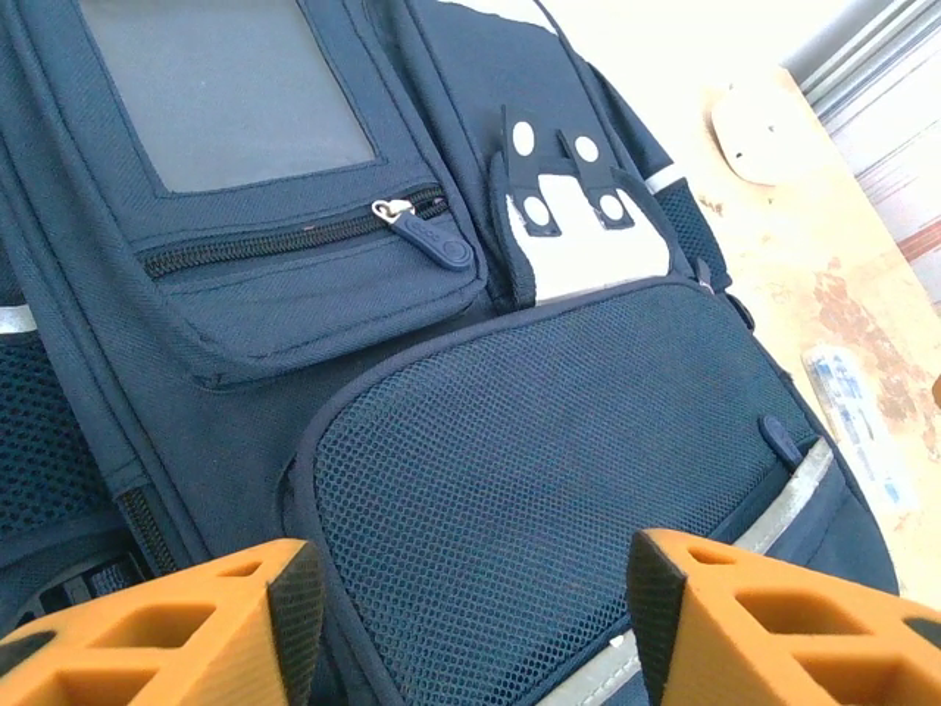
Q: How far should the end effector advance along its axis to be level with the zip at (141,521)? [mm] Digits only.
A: 47
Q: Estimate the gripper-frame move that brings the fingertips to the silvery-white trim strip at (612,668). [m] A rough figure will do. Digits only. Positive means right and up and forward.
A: (0.04, -0.08, 0.04)
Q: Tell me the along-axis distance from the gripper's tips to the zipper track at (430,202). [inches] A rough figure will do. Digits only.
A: 6
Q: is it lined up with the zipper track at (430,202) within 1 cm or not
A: no
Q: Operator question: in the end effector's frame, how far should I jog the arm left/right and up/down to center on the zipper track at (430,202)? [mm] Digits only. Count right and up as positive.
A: (-17, 28)
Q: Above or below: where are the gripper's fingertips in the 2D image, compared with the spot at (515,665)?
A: above
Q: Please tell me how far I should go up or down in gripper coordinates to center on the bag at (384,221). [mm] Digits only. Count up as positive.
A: 25
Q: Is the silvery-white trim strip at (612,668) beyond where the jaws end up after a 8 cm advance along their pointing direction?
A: no
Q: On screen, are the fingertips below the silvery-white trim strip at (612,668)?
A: no
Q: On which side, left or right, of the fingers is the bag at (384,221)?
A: left
